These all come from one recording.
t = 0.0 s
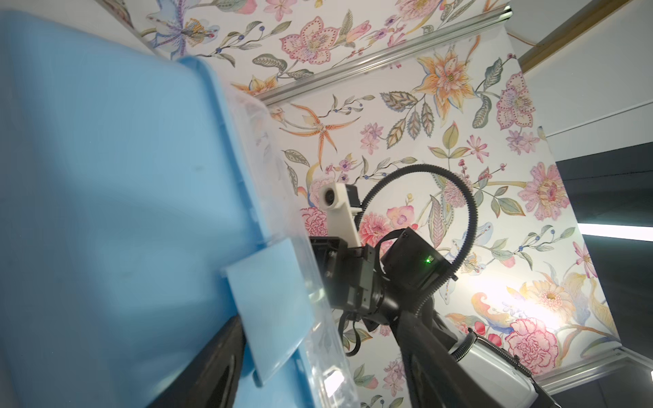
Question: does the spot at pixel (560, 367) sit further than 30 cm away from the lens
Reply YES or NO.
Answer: YES.

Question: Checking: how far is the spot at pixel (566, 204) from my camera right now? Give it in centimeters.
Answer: Roughly 71.0 cm.

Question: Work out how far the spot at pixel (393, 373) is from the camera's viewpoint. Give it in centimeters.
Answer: Roughly 69.8 cm.

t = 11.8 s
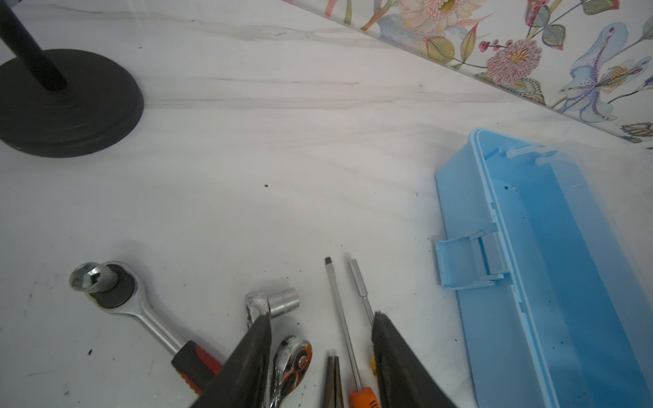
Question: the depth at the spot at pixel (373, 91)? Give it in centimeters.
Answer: Roughly 34.7 cm.

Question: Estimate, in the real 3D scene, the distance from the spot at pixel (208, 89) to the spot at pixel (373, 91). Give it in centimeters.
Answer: Roughly 22.7 cm.

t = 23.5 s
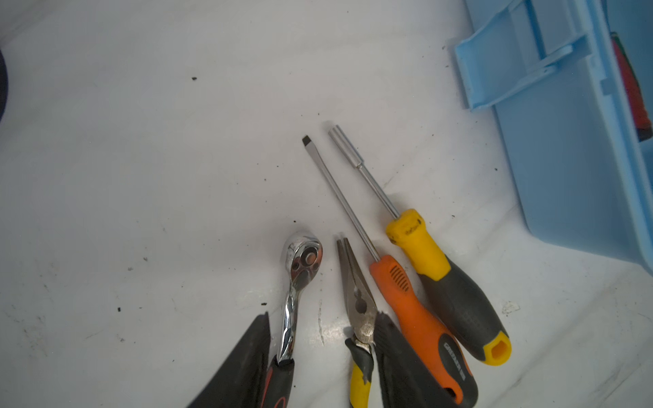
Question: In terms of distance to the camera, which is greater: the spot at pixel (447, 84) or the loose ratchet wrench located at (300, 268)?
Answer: The spot at pixel (447, 84).

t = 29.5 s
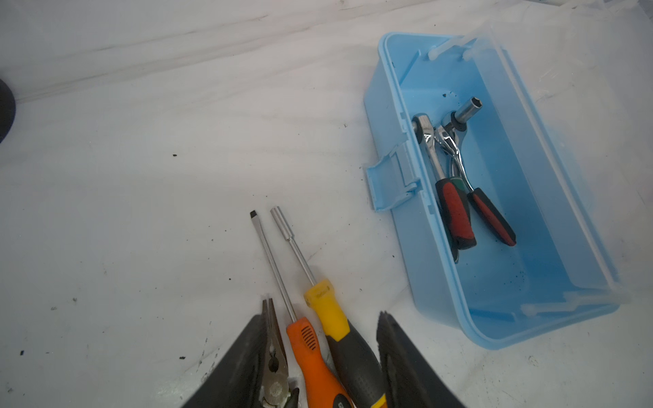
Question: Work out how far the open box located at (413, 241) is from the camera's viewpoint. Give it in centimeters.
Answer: Roughly 20.7 cm.

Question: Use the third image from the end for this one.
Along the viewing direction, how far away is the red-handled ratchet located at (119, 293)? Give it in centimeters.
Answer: Roughly 16.3 cm.

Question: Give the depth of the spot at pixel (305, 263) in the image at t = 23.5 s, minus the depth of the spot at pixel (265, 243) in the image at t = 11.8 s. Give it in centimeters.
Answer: -6.5 cm.

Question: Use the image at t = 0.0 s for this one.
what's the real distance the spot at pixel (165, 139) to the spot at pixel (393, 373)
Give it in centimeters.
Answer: Roughly 84.7 cm.

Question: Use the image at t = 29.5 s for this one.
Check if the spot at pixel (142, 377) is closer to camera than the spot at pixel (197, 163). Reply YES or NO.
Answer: YES.

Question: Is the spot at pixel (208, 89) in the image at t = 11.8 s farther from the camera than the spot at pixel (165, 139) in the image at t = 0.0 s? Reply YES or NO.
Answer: YES.

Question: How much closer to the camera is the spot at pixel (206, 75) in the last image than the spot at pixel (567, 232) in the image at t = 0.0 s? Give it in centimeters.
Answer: 44.5 cm.

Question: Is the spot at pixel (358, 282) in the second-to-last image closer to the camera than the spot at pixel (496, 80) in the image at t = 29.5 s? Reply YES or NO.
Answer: YES.

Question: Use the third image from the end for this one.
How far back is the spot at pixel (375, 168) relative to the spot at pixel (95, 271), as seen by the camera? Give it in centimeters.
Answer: Roughly 13.9 cm.

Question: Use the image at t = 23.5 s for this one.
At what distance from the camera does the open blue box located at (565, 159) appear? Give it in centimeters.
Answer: Roughly 12.8 cm.

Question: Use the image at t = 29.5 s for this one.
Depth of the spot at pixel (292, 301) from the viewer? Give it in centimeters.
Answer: Roughly 20.4 cm.

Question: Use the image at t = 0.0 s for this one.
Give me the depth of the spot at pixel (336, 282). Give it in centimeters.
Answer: Roughly 23.8 cm.

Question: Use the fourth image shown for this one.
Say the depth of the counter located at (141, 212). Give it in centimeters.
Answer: Roughly 20.5 cm.

